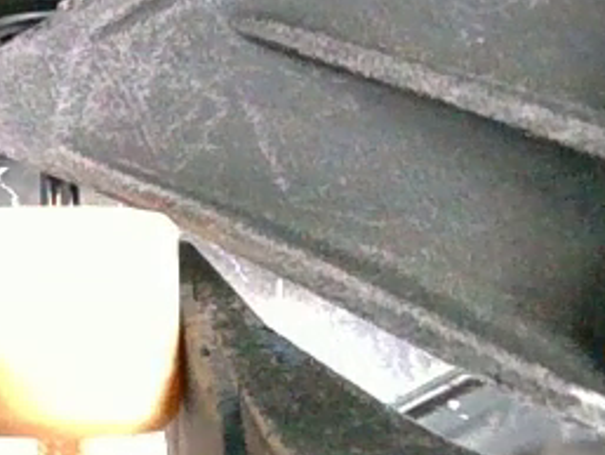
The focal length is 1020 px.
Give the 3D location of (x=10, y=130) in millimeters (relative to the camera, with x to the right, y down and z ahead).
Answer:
(-35, -12, 119)

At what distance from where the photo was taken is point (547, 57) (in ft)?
0.33

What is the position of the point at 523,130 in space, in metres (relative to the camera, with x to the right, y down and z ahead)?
(0.019, -0.009, 0.098)

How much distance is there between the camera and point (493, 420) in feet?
1.38

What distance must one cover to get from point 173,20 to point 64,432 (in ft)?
0.15

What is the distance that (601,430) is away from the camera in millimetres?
96

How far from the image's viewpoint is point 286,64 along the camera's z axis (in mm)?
109

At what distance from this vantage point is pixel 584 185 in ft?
0.33

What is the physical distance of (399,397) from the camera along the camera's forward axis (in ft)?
1.33

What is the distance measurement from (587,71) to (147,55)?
0.05 meters

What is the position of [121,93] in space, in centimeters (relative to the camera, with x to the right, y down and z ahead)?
(-2.1, -1.5, 11.6)

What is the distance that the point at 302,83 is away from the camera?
10.9cm

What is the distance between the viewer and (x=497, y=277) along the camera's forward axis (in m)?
0.10

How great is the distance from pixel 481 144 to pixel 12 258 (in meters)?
0.05

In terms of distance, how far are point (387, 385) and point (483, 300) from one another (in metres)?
0.30

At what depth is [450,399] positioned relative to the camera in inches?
16.30
